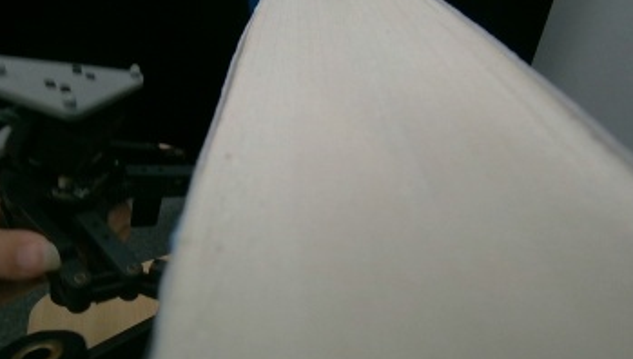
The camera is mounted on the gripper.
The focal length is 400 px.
**Question:** closer one? the spot at pixel 60,75 / the spot at pixel 597,44
**Answer:** spot at pixel 60,75

**Question:** How far does the spot at pixel 572,2 lie from the point of view of this shot, in metres? Number only.
**Answer:** 1.3

**Question:** What's the straight distance from the spot at pixel 597,44 over to the spot at pixel 225,26, in metres? Number only.
**Answer:** 1.2

**Question:** In this picture, how far from the camera is the spot at pixel 77,281, in metres? Number only.
**Answer:** 0.2

**Question:** What is the distance between the camera and the spot at pixel 623,136, in metres? Number only.
**Answer:** 1.3

**Question:** Range to the spot at pixel 568,26, in metres? Number only.
**Answer:** 1.4

